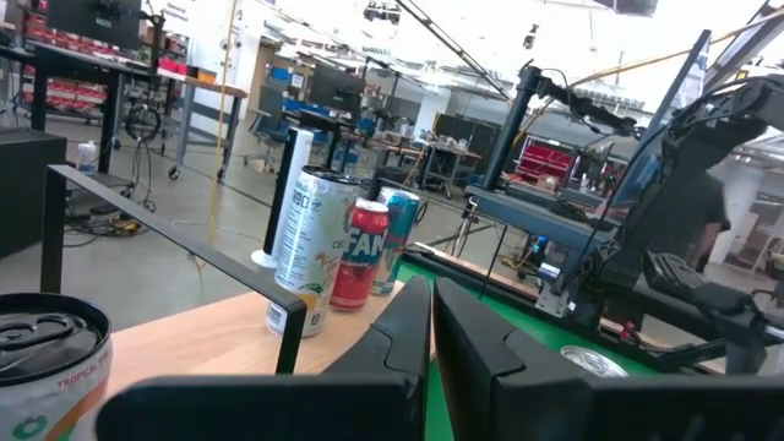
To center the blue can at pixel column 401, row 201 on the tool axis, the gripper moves 5 mm left and 83 mm down.
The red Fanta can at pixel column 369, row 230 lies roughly 293 mm from the fingertips.
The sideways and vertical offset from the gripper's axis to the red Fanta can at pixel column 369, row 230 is 38 mm left and 88 mm down.
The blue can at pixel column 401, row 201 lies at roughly 480 mm from the camera.
